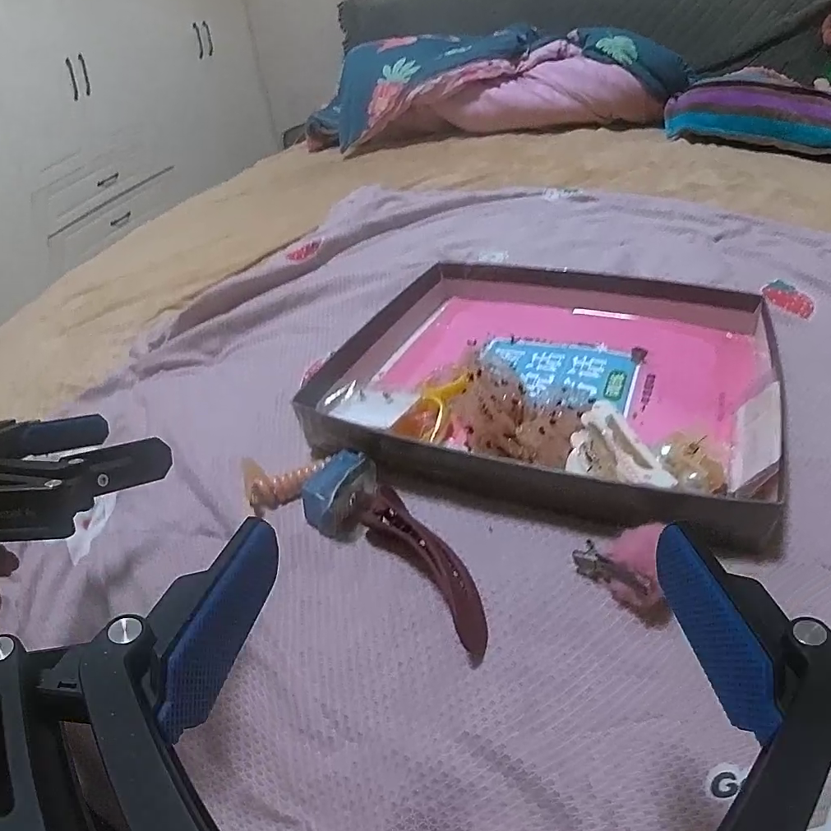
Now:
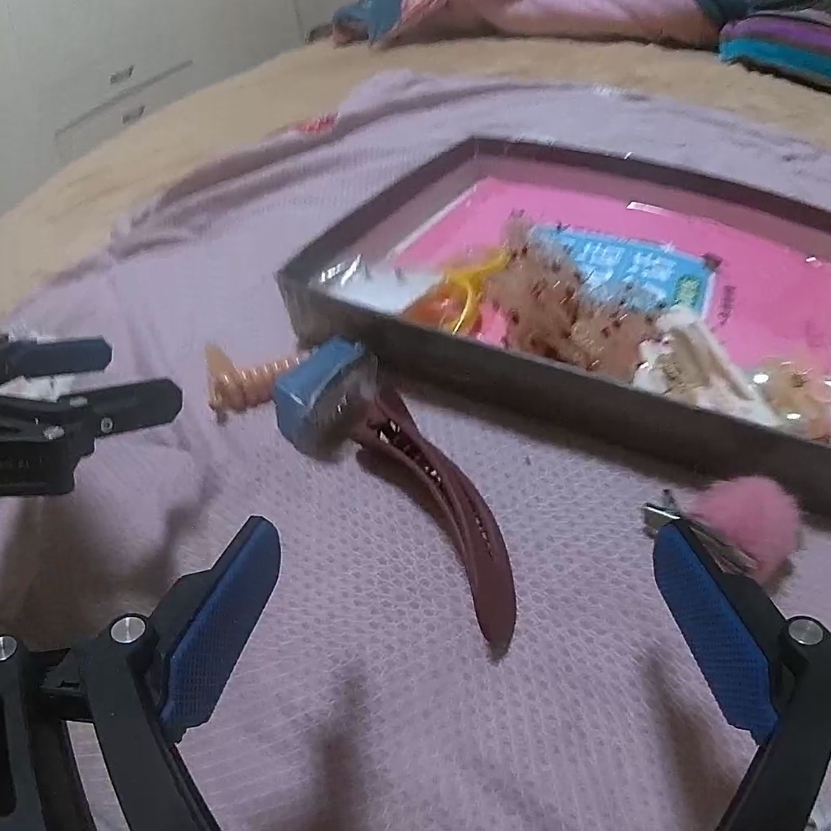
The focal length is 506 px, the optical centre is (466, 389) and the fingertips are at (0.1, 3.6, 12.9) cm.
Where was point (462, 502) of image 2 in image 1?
[443, 561]
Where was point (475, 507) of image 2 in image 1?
[453, 564]
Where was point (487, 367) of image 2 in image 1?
[456, 465]
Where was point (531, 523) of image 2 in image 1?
[494, 572]
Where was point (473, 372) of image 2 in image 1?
[446, 469]
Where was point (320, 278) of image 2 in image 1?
[325, 401]
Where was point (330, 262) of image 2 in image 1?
[332, 388]
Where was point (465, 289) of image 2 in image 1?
[437, 404]
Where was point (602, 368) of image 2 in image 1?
[539, 459]
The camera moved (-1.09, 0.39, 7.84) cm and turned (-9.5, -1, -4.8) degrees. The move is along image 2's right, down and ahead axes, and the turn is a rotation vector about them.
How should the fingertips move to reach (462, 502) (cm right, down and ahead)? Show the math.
Match in image 1: (443, 561)
Lens distortion: too large to triangulate
Estimated depth ≈ 16.8 cm
Right of the camera = (x - centre x) · depth / focal length = (462 - 466) · 16.8 / 506 = -0.1 cm
Down from the camera = (y - centre y) · depth / focal length = (502 - 389) · 16.8 / 506 = 3.8 cm
From the fingertips = (right, down, depth) - fingertips = (-0.1, 3.8, 16.8) - (0.1, 3.6, 12.9) = (-0.2, 0.2, 3.9) cm
Between the fingers? no
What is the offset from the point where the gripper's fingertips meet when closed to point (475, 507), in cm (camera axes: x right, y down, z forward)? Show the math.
Match in image 1: (453, 564)
Lens distortion: too large to triangulate
Estimated depth ≈ 17.2 cm
Right of the camera = (x - centre x) · depth / focal length = (475 - 466) · 17.2 / 506 = 0.3 cm
Down from the camera = (y - centre y) · depth / focal length = (507 - 389) · 17.2 / 506 = 4.0 cm
From the fingertips = (right, down, depth) - fingertips = (0.3, 4.0, 17.2) - (0.1, 3.6, 12.9) = (0.2, 0.4, 4.3) cm
Between the fingers? no
